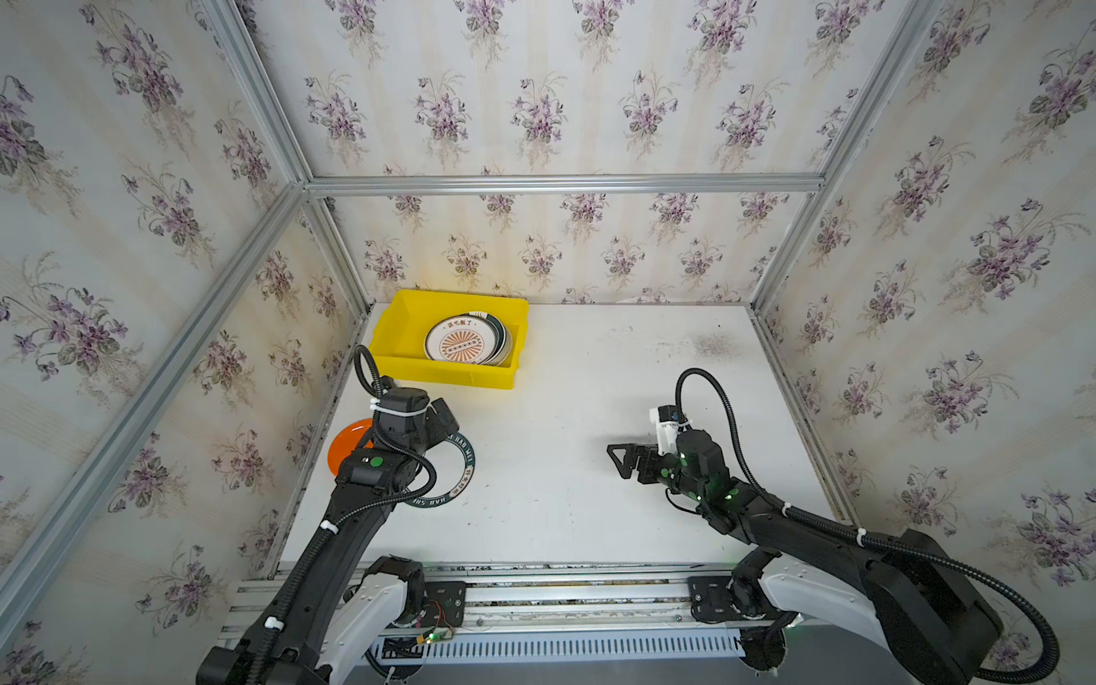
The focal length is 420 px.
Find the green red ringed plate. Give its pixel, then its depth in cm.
(502, 350), 106.7 cm
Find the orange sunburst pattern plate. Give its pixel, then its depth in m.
(463, 339), 1.080 m
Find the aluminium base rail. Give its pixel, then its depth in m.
(599, 591), 0.768 m
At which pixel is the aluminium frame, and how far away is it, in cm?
(128, 433), 53.1 cm
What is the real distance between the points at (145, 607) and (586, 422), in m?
0.793
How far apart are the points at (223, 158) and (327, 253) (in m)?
0.337
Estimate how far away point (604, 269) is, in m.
1.211
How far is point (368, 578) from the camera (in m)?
0.620
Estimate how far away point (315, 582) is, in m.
0.431
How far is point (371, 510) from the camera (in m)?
0.496
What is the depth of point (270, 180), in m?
0.866
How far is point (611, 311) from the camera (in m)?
1.245
